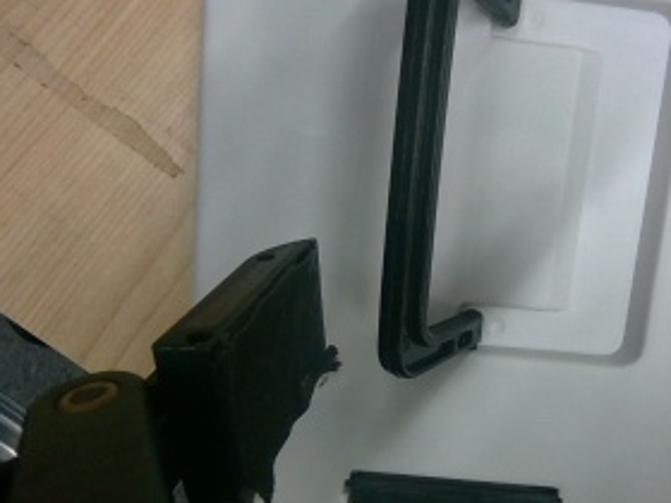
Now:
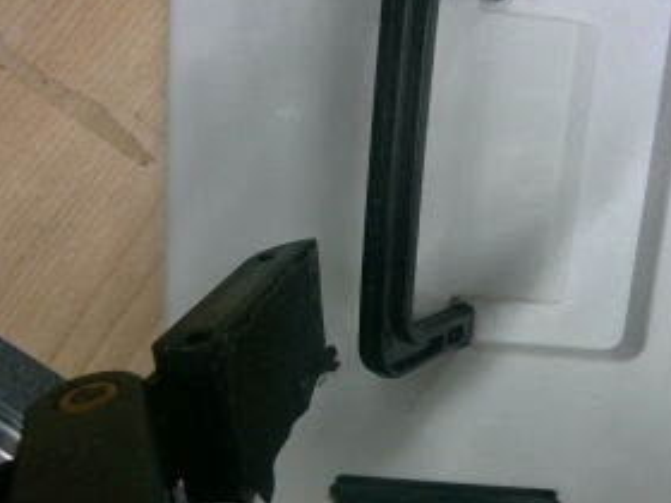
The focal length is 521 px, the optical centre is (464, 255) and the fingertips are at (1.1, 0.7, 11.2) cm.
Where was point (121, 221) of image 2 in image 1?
[151, 229]
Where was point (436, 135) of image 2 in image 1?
[450, 152]
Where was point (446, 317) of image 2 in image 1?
[457, 322]
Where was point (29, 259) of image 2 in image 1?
[65, 264]
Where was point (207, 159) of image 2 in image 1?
[235, 172]
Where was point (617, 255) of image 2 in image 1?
[617, 264]
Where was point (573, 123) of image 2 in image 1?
[577, 142]
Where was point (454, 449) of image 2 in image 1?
[461, 447]
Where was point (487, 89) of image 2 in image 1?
[497, 110]
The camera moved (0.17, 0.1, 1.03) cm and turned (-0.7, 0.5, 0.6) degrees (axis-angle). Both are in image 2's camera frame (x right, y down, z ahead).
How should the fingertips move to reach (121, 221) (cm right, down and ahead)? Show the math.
Match in image 1: (151, 229)
Lens distortion: small, but the point shifts too little to triangulate reliably
Depth by eye ≈ 17.2 cm
Right of the camera ≈ -11.5 cm
Down from the camera ≈ -1.1 cm
Offset = (right, down, depth) − fingertips = (-11.5, -1.1, 17.2) − (1.1, 0.7, 11.2) = (-12.6, -1.8, 6.0) cm
Would closing now pinch that exact spot? no
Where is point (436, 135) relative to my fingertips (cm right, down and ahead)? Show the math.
Match in image 1: (450, 152)
Lens distortion: small
Without the rotation = (450, 152) rotated by (0.7, -0.5, -0.6) degrees = (444, 146)
Disparity in y = 146 − 135 = 11 px
Pixels from centre = 146 − 255 = -109 px
Depth = (focal length × move down − pixels from centre × move ahead) ÷ disparity = (521 × 0.1 − (-109) × 1.03) ÷ 11 = (52.1 − (-112.27)) ÷ 11 = 164.37 ÷ 11 = 14.9 cm
Right of the camera = (x − centre x) × depth ÷ focal length = (436 − 464) × 14.9 ÷ 521 = -0.8 cm
Down from the camera = (y − centre y) × depth ÷ focal length = (135 − 255) × 14.9 ÷ 521 = -3.4 cm
Offset = (right, down, depth) − fingertips = (-0.8, -3.4, 14.9) − (1.1, 0.7, 11.2) = (-1.9, -4.1, 3.7) cm
Would closing now pinch that exact spot? no
